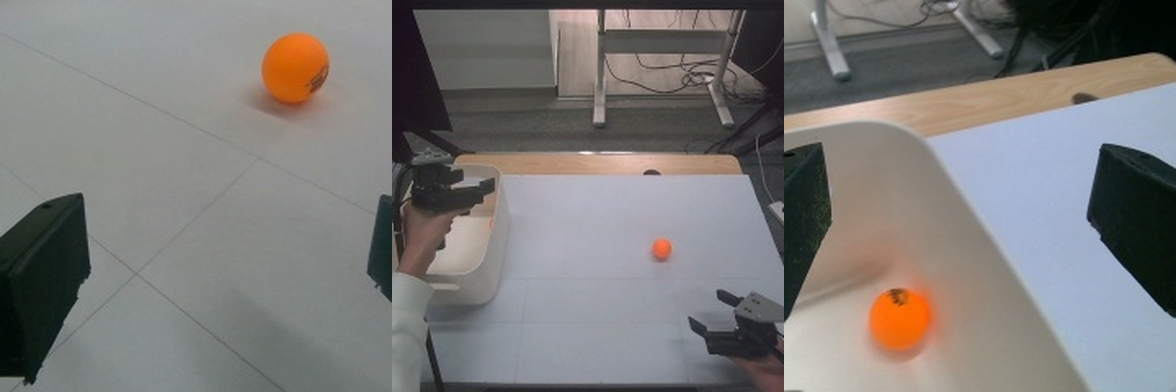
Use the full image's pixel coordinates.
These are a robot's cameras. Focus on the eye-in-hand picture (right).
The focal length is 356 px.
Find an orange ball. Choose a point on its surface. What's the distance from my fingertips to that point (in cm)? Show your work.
Where the fingertips would meet: pixel (952, 180), depth ≈ 10.8 cm
Orange ball: pixel (899, 319), depth ≈ 23.8 cm
Forward = object depth − fingertip depth = 23.8 − 10.8 = 13.0 cm
Right of the fingertips ≈ -3.0 cm
Down from the fingertips ≈ 8.7 cm
Total distance = √(forward² + right² + down²) = √(13.0² + (-3.0)² + 8.7²) = 15.9 cm
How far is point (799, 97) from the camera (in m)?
1.432
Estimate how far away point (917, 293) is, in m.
0.252
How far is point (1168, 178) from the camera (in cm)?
8.0
